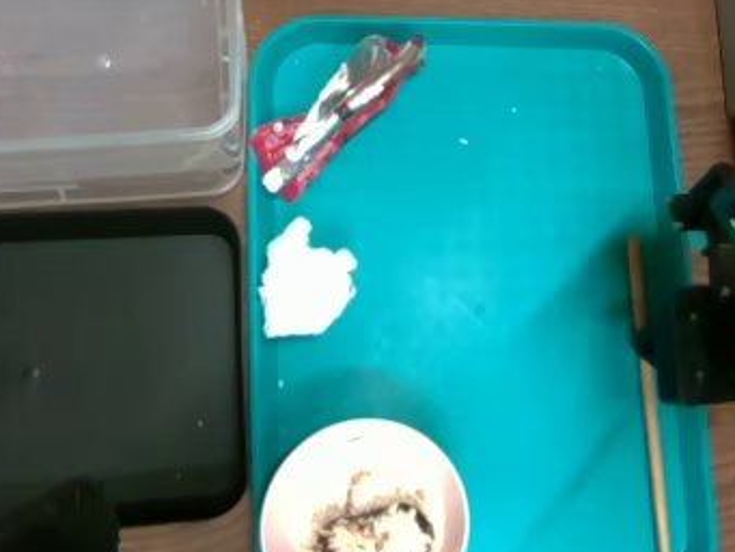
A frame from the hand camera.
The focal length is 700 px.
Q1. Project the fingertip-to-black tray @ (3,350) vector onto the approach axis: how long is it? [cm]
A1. Around 29.2 cm to go.

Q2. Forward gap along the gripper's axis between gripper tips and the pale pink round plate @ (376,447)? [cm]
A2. Approx. 26.9 cm.

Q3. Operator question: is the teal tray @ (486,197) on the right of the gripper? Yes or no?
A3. Yes.

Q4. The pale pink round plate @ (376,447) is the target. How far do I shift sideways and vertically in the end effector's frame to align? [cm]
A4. It's 4.7 cm left and 21.8 cm down.

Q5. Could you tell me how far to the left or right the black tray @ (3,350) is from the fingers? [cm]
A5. Close to 27.8 cm left.

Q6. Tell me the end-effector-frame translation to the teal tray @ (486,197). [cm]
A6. The gripper should go 2.3 cm right, 10.2 cm down and 39.7 cm forward.

